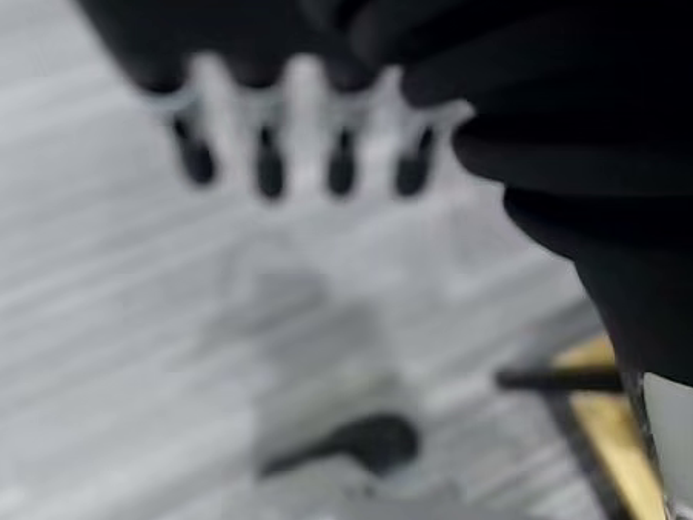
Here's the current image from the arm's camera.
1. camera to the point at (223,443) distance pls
approx. 472 mm
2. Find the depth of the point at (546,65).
approx. 84 mm
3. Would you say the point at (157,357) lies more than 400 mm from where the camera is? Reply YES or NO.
YES
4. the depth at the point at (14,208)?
approx. 512 mm
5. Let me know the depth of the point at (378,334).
approx. 527 mm
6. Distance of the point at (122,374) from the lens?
approx. 476 mm
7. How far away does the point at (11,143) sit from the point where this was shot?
approx. 534 mm
